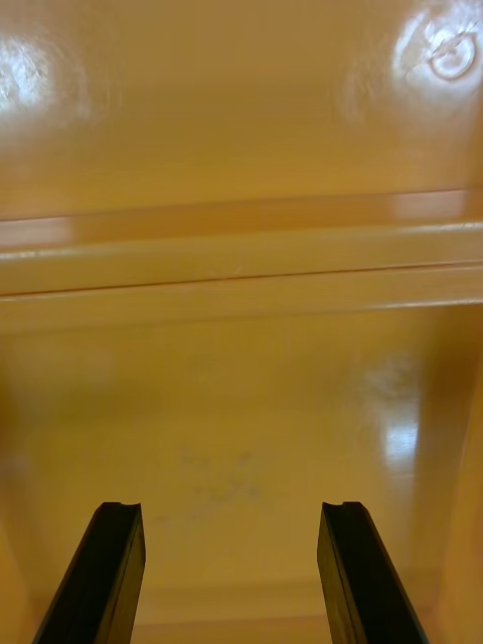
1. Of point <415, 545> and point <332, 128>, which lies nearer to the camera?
point <332, 128>
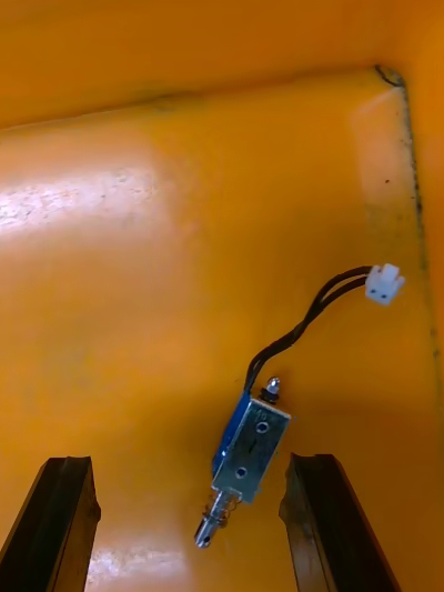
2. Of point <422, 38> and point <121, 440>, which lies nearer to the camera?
point <422, 38>
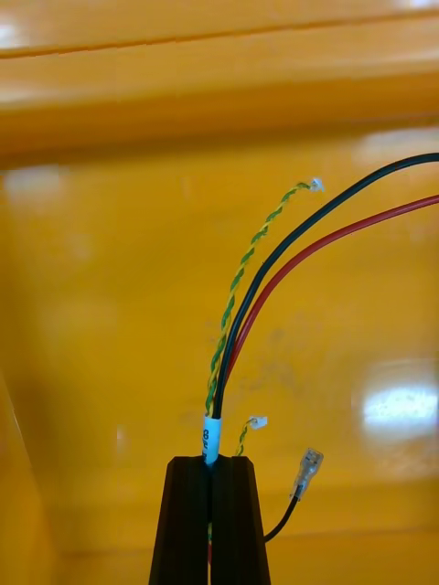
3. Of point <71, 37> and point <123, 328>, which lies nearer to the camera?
point <71, 37>
